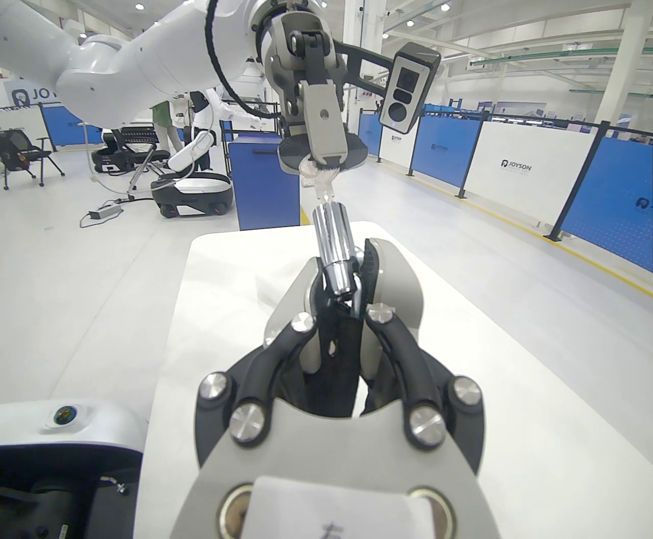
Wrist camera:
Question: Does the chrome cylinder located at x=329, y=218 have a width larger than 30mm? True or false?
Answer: False

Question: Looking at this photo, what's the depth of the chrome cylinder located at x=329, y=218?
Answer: 4.6in, roughly.

